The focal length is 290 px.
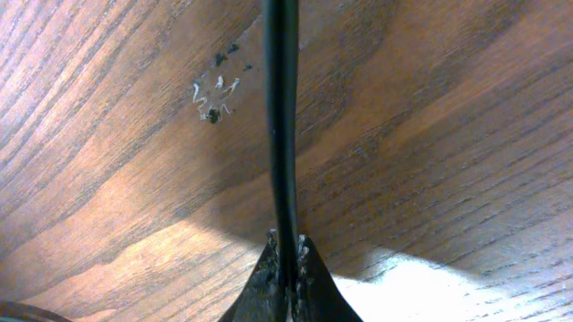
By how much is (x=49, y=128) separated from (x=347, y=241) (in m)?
0.13

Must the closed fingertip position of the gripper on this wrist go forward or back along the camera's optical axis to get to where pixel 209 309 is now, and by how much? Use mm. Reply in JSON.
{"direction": "forward", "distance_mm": 21}

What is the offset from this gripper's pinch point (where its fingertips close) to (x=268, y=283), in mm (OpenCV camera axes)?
(-4, -5, -25)

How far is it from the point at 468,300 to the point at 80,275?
159 millimetres

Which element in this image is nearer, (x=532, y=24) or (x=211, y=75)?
(x=532, y=24)

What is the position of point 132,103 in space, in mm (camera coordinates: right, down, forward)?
(-55, -20, 104)

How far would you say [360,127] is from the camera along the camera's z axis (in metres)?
0.08

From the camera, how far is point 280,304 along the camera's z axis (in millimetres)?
63

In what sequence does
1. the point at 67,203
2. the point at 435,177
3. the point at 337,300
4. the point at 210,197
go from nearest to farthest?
the point at 337,300 < the point at 435,177 < the point at 210,197 < the point at 67,203

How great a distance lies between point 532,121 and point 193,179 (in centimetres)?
10.1

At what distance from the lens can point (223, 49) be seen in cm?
9.0

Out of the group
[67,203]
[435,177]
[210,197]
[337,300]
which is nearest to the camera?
[337,300]

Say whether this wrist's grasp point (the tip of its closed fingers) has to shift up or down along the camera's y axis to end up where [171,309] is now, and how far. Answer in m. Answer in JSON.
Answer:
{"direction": "down", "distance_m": 0.029}

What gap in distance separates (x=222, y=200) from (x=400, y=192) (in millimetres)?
59

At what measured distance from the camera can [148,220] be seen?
115mm

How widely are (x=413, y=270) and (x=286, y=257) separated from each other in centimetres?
4.0

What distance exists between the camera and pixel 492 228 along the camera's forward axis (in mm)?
80

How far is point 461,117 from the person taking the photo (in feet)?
0.25

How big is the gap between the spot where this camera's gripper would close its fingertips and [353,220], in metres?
0.03

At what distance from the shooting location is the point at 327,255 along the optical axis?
3.78 inches

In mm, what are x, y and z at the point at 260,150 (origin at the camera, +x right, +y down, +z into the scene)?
(-7, -3, 94)

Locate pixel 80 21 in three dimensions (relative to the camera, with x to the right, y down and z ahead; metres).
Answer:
(-0.073, -0.049, 0.102)

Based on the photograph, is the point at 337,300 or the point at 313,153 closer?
the point at 337,300

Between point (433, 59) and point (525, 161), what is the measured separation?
35 mm

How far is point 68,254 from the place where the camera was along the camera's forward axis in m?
0.13

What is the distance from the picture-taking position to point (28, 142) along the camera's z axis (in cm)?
12.4
